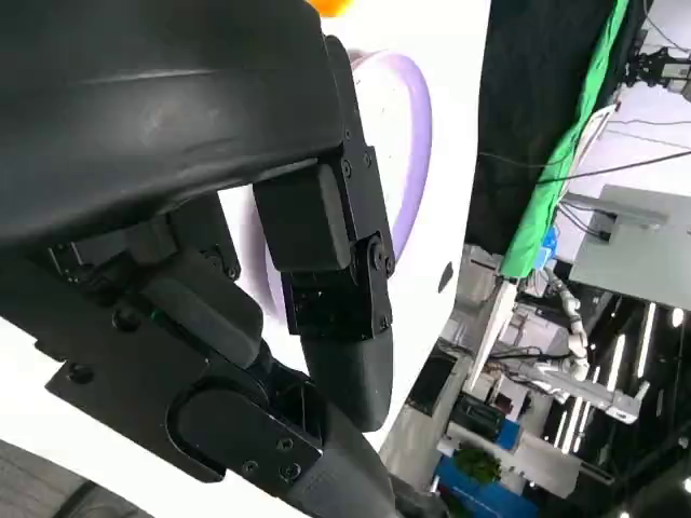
Looking through the camera, pixel 281,348 is about 30.6 cm away.
The real-world distance between pixel 272,330 and pixel 235,201 is approximately 10.7 cm.
Of pixel 235,201 and pixel 259,274, the more distant from the viewpoint is pixel 259,274.
The estimated depth of pixel 272,330 from the camera is 28.4 cm.
